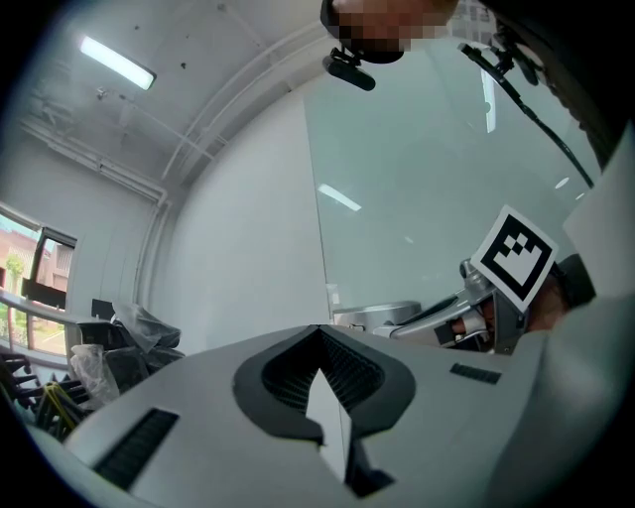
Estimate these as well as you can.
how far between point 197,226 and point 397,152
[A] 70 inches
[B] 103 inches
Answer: A
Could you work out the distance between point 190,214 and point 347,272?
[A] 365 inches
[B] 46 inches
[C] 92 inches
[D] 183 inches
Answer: C
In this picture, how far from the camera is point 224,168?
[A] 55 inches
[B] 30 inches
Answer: A
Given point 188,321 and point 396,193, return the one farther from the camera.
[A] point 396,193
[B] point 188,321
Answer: B
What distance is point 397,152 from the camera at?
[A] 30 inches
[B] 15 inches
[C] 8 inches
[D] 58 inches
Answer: B
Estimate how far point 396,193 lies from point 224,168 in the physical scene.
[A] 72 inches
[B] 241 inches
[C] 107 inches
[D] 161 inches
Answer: A
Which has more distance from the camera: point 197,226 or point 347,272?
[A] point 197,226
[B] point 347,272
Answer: A
